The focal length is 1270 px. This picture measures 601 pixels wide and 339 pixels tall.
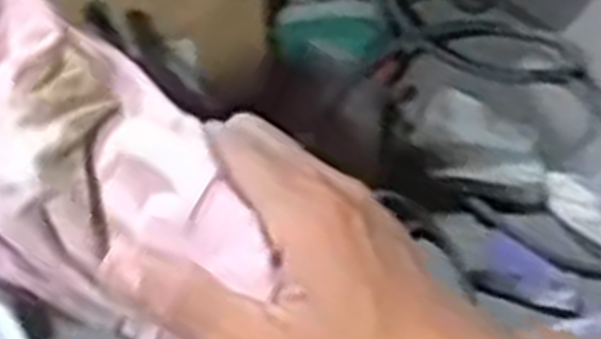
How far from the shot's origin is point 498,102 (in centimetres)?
85.6

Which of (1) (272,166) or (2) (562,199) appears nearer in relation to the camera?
(1) (272,166)

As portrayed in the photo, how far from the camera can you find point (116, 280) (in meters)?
0.422

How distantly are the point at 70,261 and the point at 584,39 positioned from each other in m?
0.541

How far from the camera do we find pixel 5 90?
0.412 metres

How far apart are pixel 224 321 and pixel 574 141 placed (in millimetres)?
499

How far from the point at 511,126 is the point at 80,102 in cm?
48.6

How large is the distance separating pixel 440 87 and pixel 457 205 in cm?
8.7

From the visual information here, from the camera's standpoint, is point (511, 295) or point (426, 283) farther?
point (511, 295)

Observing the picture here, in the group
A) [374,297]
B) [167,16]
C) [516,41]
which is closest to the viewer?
[374,297]

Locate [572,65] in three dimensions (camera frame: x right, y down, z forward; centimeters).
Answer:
(18.4, -7.0, 86.4)

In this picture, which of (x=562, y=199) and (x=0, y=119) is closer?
(x=0, y=119)

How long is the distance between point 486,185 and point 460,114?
0.214 feet

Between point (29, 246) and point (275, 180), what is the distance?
0.083m

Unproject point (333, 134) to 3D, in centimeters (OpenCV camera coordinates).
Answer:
(2.1, -2.3, 82.8)

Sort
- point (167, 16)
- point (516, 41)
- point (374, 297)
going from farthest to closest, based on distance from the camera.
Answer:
point (516, 41), point (167, 16), point (374, 297)

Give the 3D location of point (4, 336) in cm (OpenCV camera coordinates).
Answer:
(-9.5, 5.4, 40.2)

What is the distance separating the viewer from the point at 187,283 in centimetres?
40.9

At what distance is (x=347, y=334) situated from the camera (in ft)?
1.311

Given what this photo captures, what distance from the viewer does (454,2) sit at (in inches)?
35.15

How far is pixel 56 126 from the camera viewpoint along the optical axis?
41.0 cm

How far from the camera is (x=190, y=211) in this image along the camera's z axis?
1.354 feet

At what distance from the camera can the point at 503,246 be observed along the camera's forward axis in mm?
811
